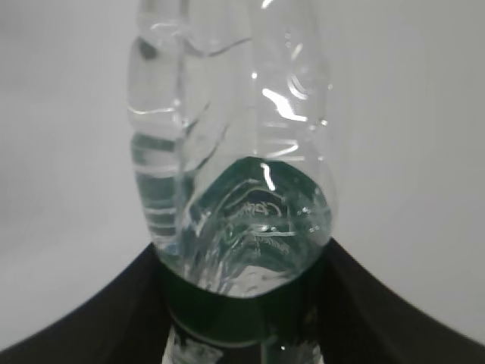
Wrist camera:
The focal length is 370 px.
Prompt: How far from the camera would you say point [90, 140] is? A rough figure will do.
Response: about 31 cm

Prompt: Depth estimate for point [67, 346], please. A rough figure will do.
Response: about 6 cm

Prompt: Is point [130, 20] less than 20 cm out from the lens? Write 1 for yes and 0 for no.
Response: 0

Prompt: Could you figure out which of point [296, 341] and point [93, 50] is farther away?
Response: point [93, 50]

